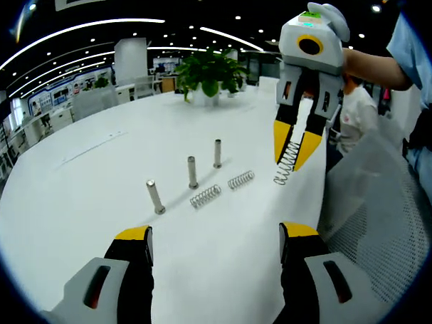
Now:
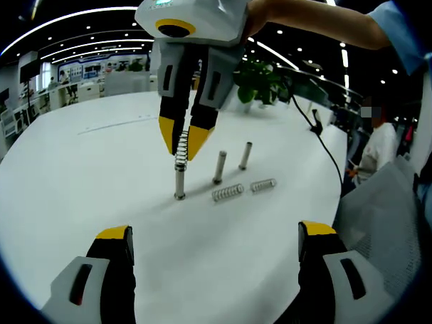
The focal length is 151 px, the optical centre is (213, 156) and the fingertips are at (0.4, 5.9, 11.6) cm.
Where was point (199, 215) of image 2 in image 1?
[182, 224]
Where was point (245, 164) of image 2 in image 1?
[219, 162]
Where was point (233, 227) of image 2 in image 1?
[216, 230]
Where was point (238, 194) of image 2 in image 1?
[216, 195]
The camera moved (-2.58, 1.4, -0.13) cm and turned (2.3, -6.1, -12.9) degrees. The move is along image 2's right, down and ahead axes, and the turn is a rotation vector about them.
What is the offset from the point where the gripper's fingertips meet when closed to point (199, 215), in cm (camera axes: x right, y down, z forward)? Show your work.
Same point in image 1: (182, 224)
Lens distortion: too large to triangulate
Estimated depth ≈ 19.9 cm
Right of the camera ≈ -1.9 cm
Down from the camera ≈ 8.2 cm
Offset = (right, down, depth) − fingertips = (-1.9, 8.2, 19.9) − (0.4, 5.9, 11.6) = (-2.3, 2.3, 8.3) cm
Would the fingertips close on that exact spot? no
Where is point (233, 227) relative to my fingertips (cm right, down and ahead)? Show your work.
Same point in image 1: (216, 230)
Lens distortion: too large to triangulate
Estimated depth ≈ 18.9 cm
Right of the camera ≈ 2.7 cm
Down from the camera ≈ 9.6 cm
Offset = (right, down, depth) − fingertips = (2.7, 9.6, 18.9) − (0.4, 5.9, 11.6) = (2.3, 3.7, 7.3) cm
Would the fingertips close on that exact spot? no
